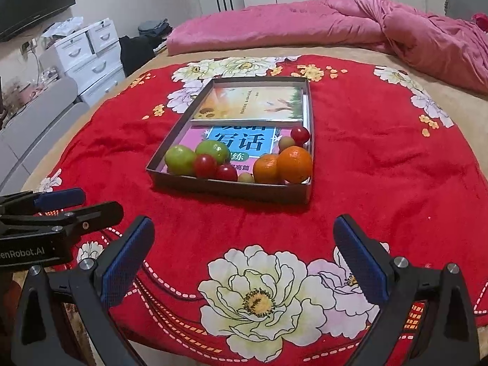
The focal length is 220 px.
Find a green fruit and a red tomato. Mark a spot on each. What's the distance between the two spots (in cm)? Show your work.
Green fruit: pixel (179, 157), depth ≈ 26.7 cm
Red tomato: pixel (205, 165), depth ≈ 25.9 cm
Difference in the image plane ≈ 3.6 cm
Depth difference = 26.7 - 25.9 = 0.8 cm
Distance = √(difference in the image plane² + depth difference²) = √(3.6² + 0.8²) = 3.7 cm
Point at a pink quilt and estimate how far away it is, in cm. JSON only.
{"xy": [405, 35], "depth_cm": 45.0}
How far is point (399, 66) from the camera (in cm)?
52.8
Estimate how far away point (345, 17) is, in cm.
67.3
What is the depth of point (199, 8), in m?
2.873
